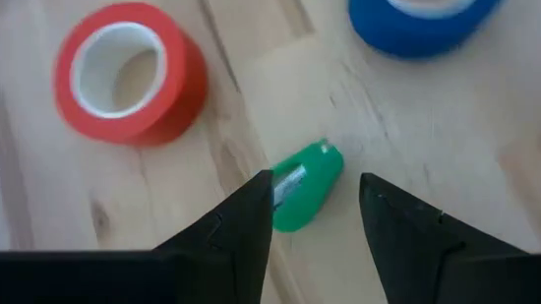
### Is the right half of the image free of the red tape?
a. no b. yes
b. yes

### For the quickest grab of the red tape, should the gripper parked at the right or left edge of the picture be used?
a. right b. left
b. left

